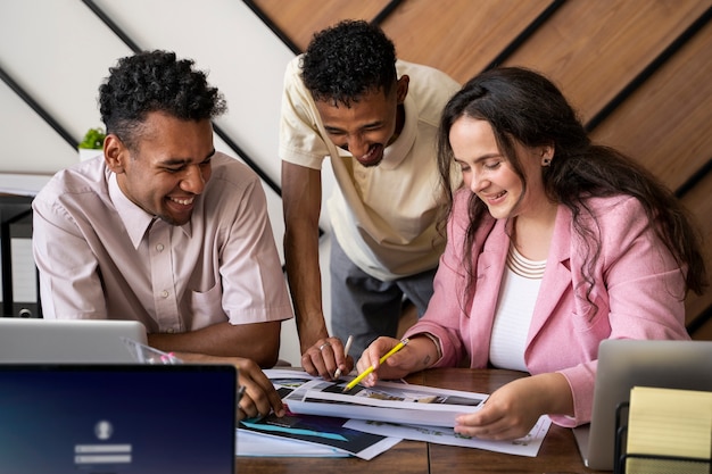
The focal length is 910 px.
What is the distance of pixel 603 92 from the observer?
2729mm

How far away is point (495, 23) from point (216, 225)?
1279mm

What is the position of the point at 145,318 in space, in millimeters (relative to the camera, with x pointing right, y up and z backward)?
(-458, -178, -1969)

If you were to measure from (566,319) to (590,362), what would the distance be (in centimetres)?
12

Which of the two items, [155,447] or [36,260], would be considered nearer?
[155,447]

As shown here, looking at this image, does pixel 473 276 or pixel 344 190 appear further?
pixel 344 190

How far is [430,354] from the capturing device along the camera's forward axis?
1761mm

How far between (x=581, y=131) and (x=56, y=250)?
1.08 metres

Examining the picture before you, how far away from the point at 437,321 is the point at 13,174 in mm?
1831

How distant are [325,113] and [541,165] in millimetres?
477

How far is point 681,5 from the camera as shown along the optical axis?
8.70 ft

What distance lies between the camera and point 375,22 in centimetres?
283

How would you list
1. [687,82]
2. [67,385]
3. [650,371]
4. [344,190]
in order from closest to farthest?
[67,385]
[650,371]
[344,190]
[687,82]

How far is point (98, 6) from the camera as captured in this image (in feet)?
9.77

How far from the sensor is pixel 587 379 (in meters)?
1.49

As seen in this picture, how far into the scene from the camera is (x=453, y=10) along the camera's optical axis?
279 cm

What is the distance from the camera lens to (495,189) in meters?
1.76

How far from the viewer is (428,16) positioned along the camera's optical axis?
9.23ft

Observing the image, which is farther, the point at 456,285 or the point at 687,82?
the point at 687,82

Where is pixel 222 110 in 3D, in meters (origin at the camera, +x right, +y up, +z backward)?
(-0.28, 0.26, -1.90)

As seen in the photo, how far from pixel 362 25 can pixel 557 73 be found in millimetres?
935

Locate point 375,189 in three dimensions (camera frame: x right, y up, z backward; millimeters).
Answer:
(50, 120, -2273)

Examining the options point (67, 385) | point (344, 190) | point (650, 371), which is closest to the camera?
point (67, 385)
